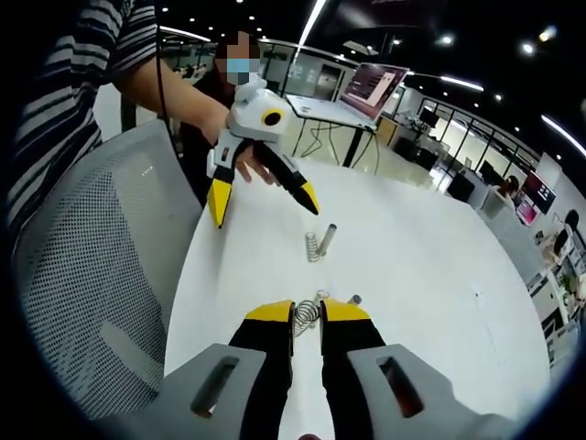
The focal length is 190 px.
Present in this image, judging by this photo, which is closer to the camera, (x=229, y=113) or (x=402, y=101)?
(x=229, y=113)

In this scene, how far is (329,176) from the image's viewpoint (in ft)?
1.724

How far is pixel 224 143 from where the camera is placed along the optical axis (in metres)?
0.211

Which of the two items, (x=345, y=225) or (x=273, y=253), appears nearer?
(x=273, y=253)

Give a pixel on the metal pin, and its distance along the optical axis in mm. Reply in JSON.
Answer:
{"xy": [354, 298], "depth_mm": 186}

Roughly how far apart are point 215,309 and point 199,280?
45 mm

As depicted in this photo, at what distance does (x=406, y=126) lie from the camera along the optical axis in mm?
3615

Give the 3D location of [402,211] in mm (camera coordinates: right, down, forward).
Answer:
(282, -20, 483)

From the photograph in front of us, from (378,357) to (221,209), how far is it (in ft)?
0.576

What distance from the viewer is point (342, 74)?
13.515ft

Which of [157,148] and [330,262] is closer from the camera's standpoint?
[157,148]

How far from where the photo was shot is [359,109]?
0.599 metres

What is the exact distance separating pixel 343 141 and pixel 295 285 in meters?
3.398

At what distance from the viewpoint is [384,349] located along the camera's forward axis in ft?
0.177

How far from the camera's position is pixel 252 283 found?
23.4 cm

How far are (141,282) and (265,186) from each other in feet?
1.012

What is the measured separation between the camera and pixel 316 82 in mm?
4229

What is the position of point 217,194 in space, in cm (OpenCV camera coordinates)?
(-8.3, -2.4, 18.3)
